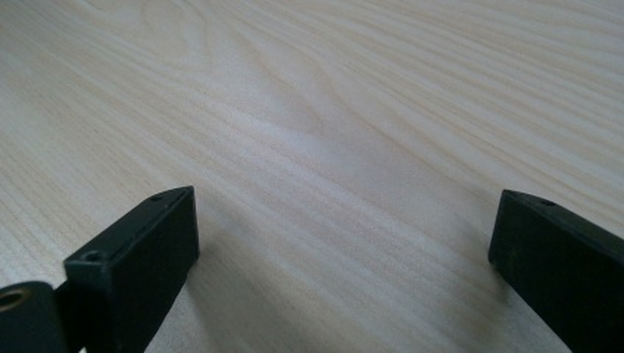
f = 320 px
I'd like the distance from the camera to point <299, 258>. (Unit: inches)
Maybe 3.9 inches.
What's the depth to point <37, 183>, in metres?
0.112 metres from the camera.
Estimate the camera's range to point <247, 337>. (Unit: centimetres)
It's about 8.9 centimetres away.
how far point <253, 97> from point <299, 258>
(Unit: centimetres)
The distance is about 6.7 centimetres.
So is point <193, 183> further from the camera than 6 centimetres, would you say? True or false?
True
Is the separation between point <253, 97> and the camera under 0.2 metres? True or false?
True
